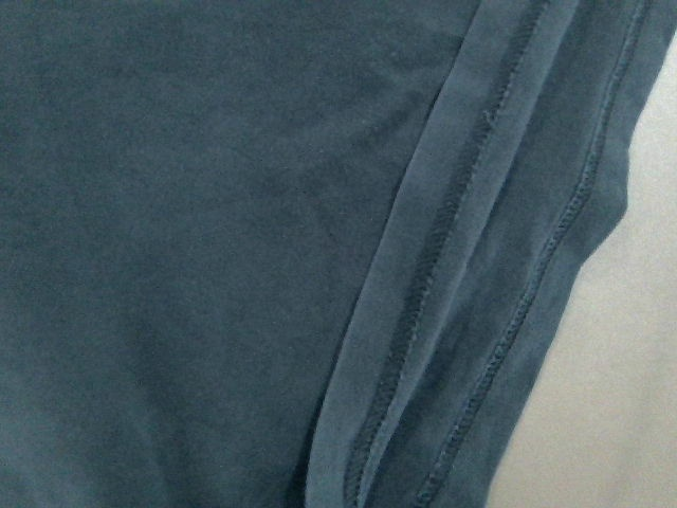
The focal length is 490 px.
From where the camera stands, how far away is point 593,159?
0.587ft

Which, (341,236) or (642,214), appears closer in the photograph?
(341,236)

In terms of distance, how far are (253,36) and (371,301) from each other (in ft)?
0.330

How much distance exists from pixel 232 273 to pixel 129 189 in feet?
0.143

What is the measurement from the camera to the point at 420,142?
0.173m

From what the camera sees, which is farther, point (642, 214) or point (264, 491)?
point (642, 214)

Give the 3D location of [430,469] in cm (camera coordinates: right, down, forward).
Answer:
(3.1, 7.4, 16.6)

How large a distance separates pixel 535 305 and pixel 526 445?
50 mm

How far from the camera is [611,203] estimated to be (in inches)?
6.98

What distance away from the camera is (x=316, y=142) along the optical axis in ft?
0.553

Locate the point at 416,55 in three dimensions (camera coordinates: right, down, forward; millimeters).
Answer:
(27, -70, 175)

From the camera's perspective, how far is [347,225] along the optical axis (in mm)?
168

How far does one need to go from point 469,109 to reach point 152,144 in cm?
11.1

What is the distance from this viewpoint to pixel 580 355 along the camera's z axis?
17.9cm

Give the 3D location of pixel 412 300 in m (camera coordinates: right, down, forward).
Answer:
(0.025, 0.016, 0.168)

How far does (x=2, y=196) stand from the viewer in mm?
148

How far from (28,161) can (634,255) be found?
8.43 inches

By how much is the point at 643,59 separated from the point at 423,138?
0.097m

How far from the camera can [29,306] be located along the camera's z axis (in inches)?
5.68

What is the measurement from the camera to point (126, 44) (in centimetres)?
16.4
